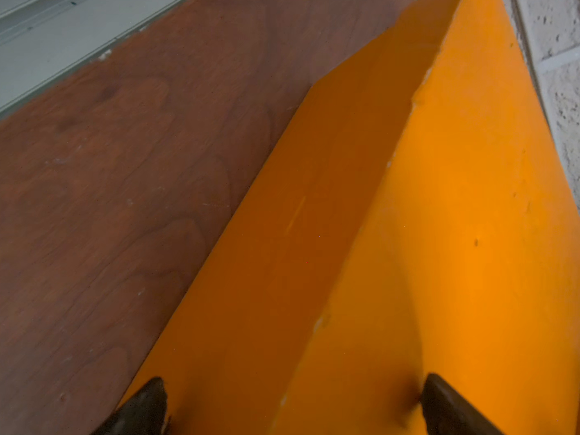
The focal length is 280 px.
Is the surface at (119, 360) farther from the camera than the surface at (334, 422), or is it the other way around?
surface at (119, 360)
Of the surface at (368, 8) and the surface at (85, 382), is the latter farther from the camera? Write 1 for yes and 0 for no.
0
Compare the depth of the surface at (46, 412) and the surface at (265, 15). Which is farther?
surface at (265, 15)
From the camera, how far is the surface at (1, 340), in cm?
12.7
